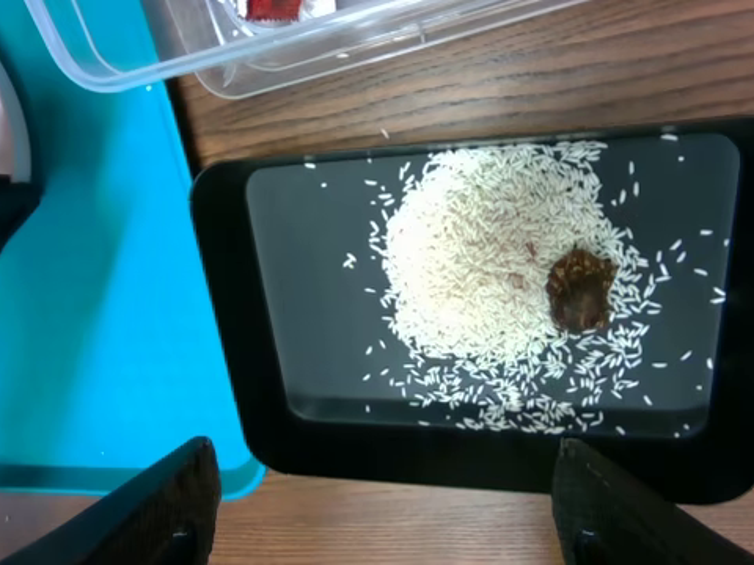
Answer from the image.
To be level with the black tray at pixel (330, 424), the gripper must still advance 19 centimetres.
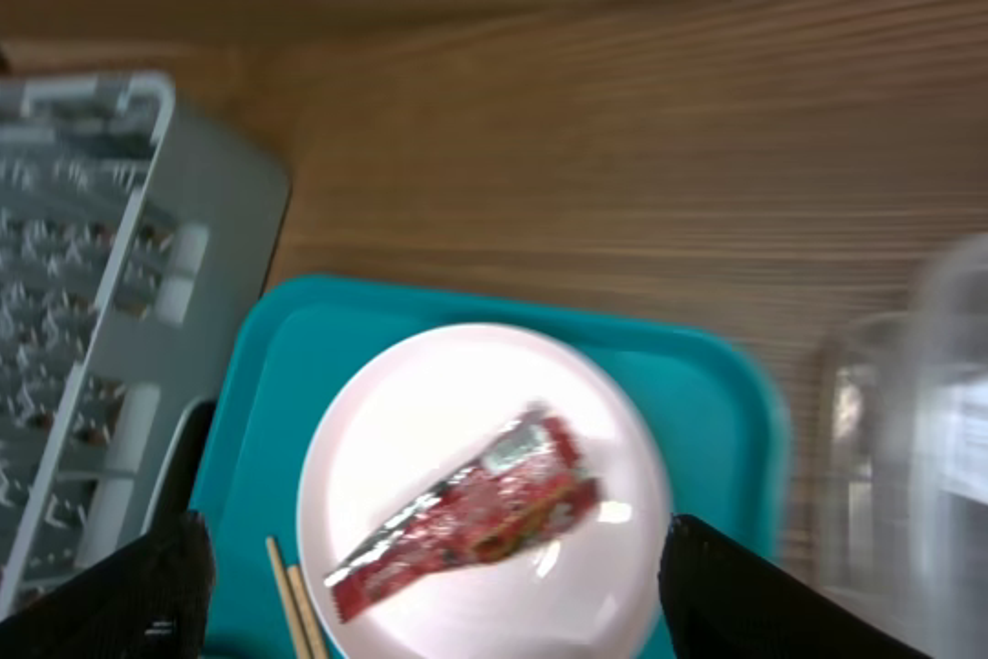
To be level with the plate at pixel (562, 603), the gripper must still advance 13 centimetres.
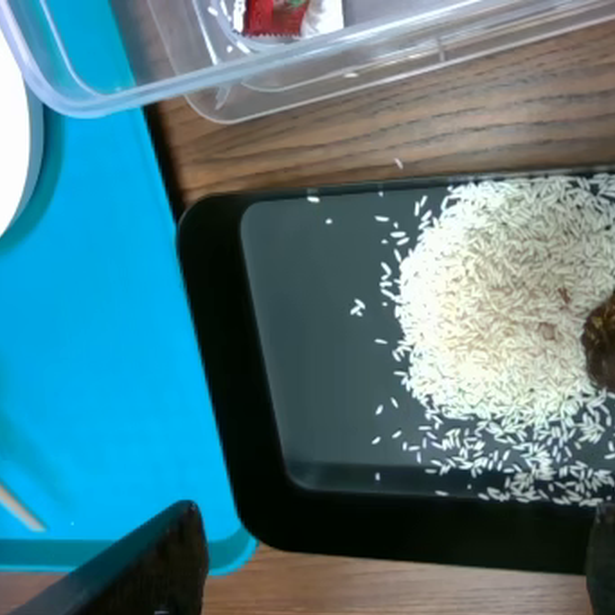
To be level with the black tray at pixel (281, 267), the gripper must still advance 20 centimetres.
